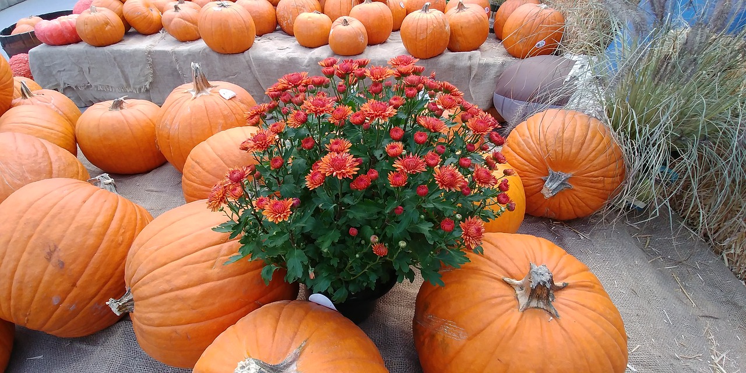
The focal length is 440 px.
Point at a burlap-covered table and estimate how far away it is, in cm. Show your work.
Location: (245, 68)
Edges: (32, 68), (514, 60)
Size in pixels = √((514 - 32)² + (68 - 60)²) = 482 px
True size ≈ 239.9 cm
Distance = focal length × true size / size in pixels = 440 × 239.9 / 482 = 219.0 cm
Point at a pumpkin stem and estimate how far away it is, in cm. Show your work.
Location: (536, 289)
Edges: (503, 277), (553, 298)
Size in pixels = √((553 - 503)² + (298 - 277)²) = 54 px
True size ≈ 9.8 cm
Distance = focal length × true size / size in pixels = 440 × 9.8 / 54 = 79.9 cm
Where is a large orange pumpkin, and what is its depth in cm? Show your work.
Location: (190, 285)
Edges: (138, 341), (235, 239)
Size in pixels = √((235 - 138)² + (341 - 239)²) = 141 px
True size ≈ 28.1 cm
Distance = focal length × true size / size in pixels = 440 × 28.1 / 141 = 87.7 cm
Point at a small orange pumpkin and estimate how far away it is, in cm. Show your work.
Location: (120, 136)
Edges: (77, 123), (165, 158)
Size in pixels = √((165 - 77)² + (158 - 123)²) = 95 px
True size ≈ 32.4 cm
Distance = focal length × true size / size in pixels = 440 × 32.4 / 95 = 150.1 cm
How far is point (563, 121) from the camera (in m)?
1.25
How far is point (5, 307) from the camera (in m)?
0.93
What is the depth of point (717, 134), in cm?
116.4
